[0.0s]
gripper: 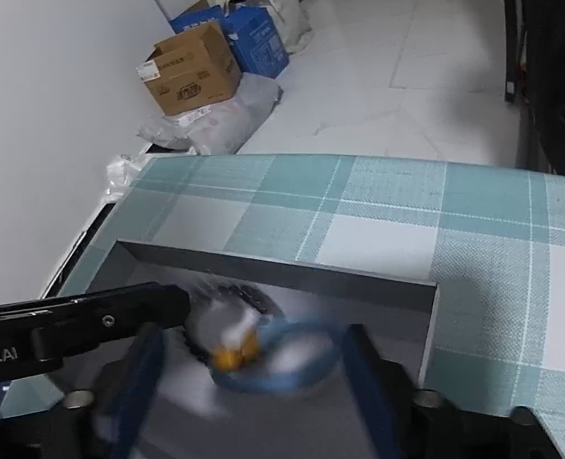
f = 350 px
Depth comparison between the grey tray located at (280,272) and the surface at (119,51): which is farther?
the surface at (119,51)
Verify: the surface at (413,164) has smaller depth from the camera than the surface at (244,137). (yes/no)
yes
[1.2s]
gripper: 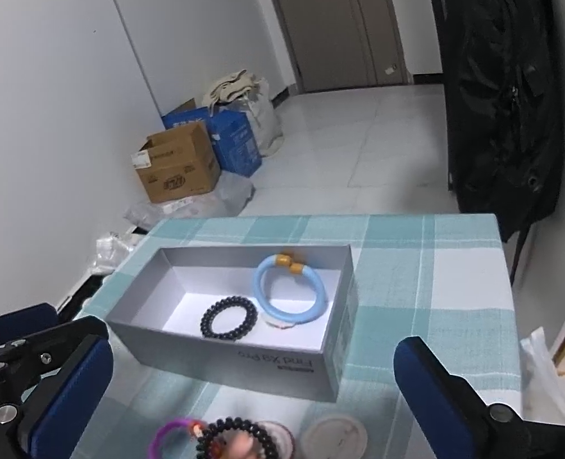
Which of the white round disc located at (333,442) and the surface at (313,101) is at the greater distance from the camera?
the surface at (313,101)
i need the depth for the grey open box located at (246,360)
20.6cm
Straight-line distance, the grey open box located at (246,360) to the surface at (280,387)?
3.4cm
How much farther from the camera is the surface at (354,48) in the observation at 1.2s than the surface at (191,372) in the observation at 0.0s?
199.9cm
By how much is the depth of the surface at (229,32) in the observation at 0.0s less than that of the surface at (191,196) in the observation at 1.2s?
17.7cm
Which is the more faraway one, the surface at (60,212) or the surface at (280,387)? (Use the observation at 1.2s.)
the surface at (60,212)
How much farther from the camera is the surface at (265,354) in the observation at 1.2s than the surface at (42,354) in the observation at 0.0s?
11.8cm
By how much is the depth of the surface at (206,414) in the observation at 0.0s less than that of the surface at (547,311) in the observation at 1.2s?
24.8cm
